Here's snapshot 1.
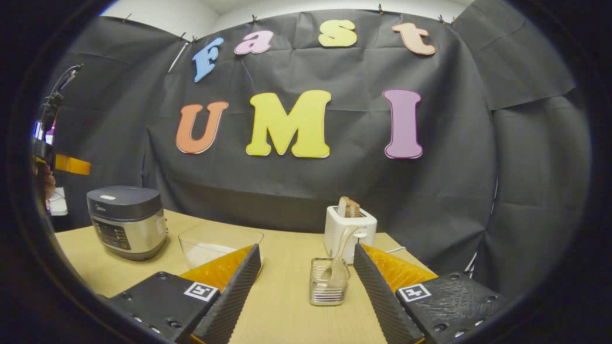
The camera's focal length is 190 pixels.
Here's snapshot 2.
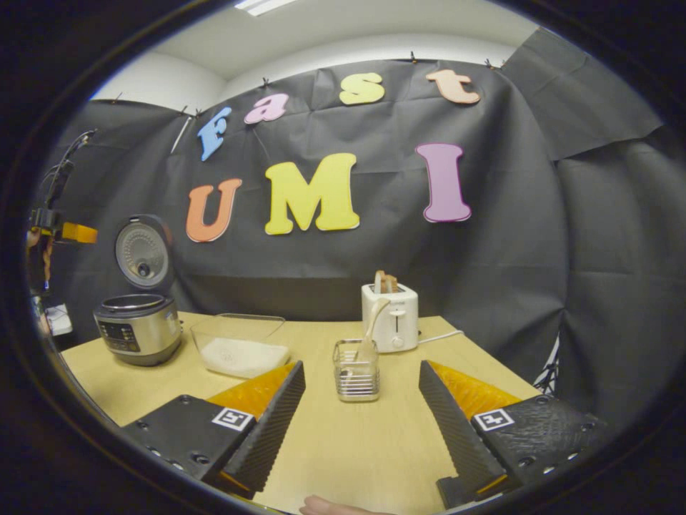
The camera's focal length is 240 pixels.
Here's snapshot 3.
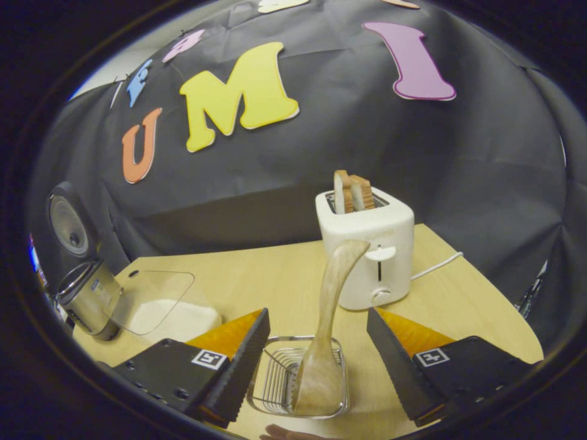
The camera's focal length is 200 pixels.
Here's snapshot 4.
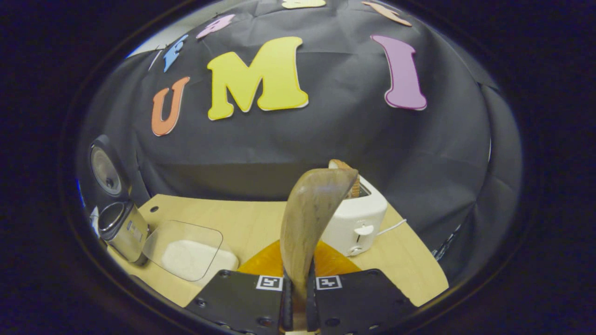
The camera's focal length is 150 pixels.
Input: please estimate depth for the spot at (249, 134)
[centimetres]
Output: 43.3cm.
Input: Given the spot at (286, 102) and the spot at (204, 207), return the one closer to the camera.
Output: The spot at (286, 102).
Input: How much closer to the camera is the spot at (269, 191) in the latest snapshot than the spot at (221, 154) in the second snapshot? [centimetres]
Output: 38.5cm.
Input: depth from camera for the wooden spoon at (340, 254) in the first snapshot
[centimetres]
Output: 36.2cm.
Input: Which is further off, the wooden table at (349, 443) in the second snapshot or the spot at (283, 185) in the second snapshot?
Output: The spot at (283, 185) in the second snapshot.
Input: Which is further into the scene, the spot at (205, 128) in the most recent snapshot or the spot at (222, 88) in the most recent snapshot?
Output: The spot at (205, 128) in the most recent snapshot.
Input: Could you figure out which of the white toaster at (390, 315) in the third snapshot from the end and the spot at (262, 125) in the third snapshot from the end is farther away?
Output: The spot at (262, 125) in the third snapshot from the end.
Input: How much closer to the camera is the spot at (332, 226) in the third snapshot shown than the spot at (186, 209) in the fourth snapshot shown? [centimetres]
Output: 28.1cm.
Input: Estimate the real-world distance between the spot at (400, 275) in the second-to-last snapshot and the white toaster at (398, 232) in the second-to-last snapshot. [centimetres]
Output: 7.6cm.
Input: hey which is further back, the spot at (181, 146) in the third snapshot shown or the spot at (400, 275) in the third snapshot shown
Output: The spot at (181, 146) in the third snapshot shown.
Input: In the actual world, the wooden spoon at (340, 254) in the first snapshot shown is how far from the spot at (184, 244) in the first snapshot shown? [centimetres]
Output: 35.7cm.
